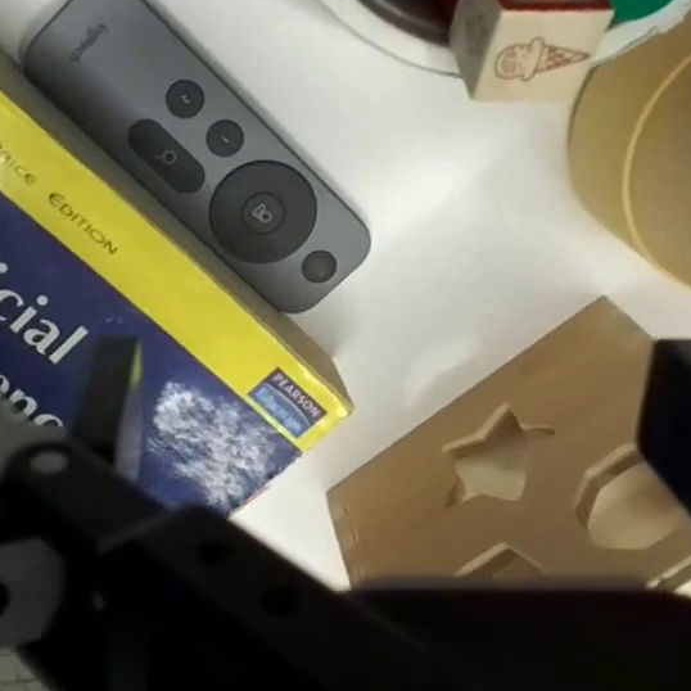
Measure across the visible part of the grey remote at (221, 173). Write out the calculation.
Physical size ≈ 13.9 cm
Endpoints: (59, 11), (333, 285)
Size in pixels = √((333 − 59)² + (285 − 11)²) = 387 px
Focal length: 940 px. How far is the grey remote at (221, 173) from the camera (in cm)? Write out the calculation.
Distance from the camera = focal length × physical size / size in pixels = 940 × 13.9 / 387 = 33.8 cm
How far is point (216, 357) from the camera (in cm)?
31.8
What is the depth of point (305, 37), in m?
0.323
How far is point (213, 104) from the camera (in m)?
0.324
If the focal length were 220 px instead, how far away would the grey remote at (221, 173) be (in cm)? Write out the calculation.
Distance from the camera = focal length × physical size / size in pixels = 220 × 13.9 / 387 = 7.9 cm
